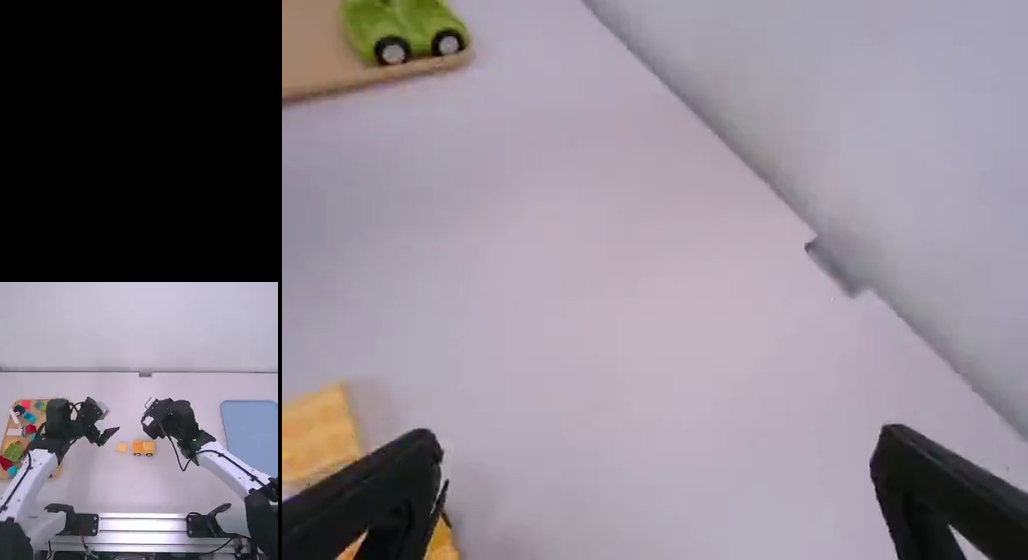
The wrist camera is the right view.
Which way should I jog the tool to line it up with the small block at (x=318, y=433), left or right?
left
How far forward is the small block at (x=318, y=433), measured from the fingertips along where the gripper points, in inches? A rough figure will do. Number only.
4
